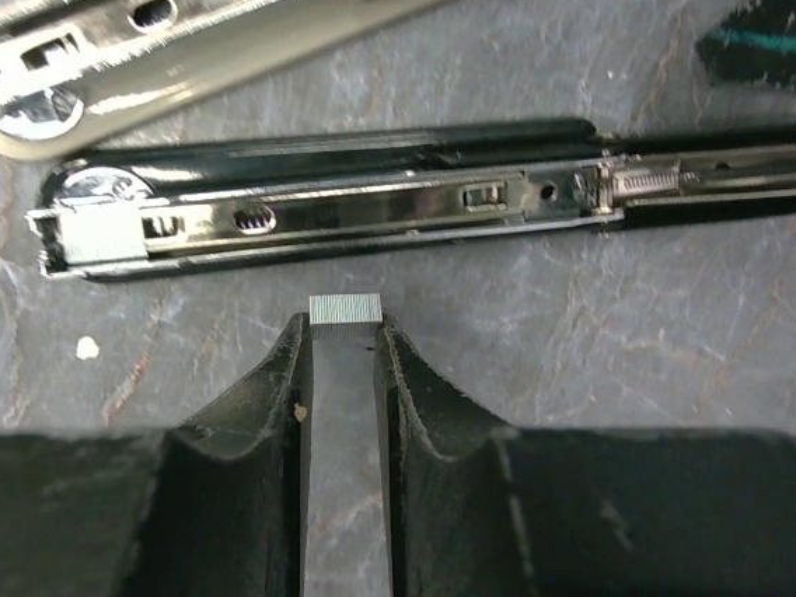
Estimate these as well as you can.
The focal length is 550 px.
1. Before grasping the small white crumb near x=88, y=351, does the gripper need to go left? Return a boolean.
True
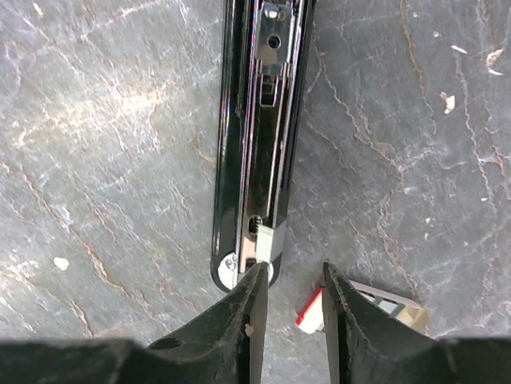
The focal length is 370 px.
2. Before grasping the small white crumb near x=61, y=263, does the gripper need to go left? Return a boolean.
True
